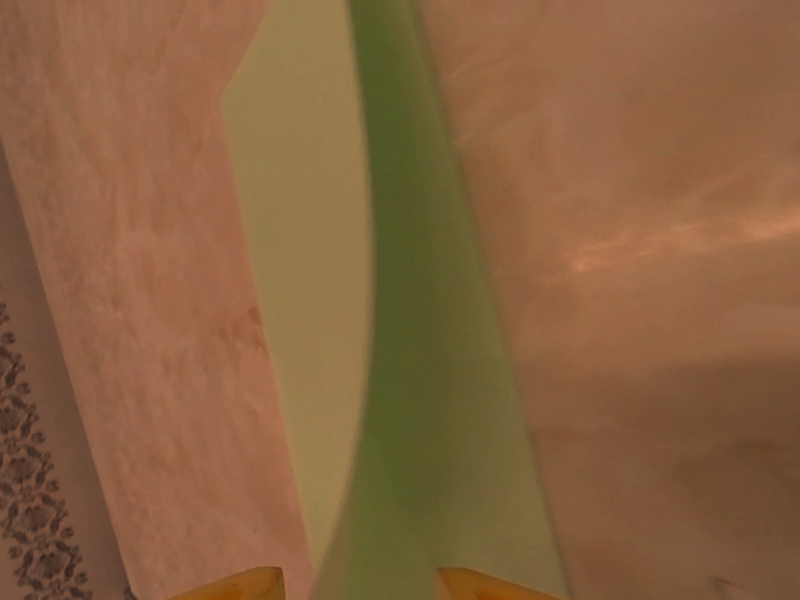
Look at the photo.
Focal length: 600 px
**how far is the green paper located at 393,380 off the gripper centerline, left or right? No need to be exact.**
To line the gripper up with the green paper located at 393,380, it needs to move 10 mm to the right.

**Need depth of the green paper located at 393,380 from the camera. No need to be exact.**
By my estimate, the green paper located at 393,380 is 167 mm from the camera.

